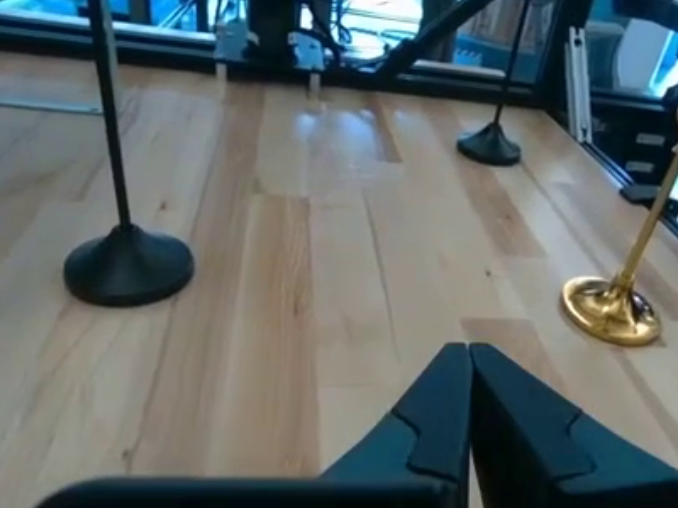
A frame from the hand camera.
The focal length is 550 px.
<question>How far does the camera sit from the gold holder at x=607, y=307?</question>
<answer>36.5 centimetres</answer>
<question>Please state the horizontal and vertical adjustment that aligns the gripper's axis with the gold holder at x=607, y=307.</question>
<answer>Right by 11.3 centimetres, down by 8.9 centimetres</answer>
